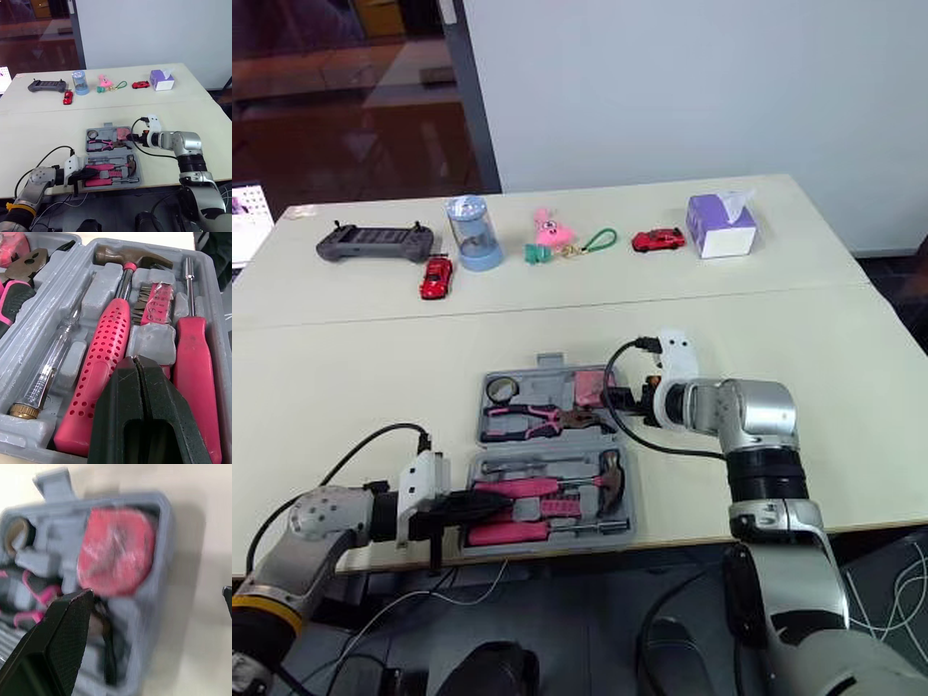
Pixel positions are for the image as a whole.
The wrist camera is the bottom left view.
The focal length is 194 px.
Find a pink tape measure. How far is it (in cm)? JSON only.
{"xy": [115, 553], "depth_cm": 12.3}
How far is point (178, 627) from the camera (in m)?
0.110
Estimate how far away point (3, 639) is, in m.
0.191
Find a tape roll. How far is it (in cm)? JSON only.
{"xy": [17, 533], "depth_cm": 20.9}
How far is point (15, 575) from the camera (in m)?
0.186
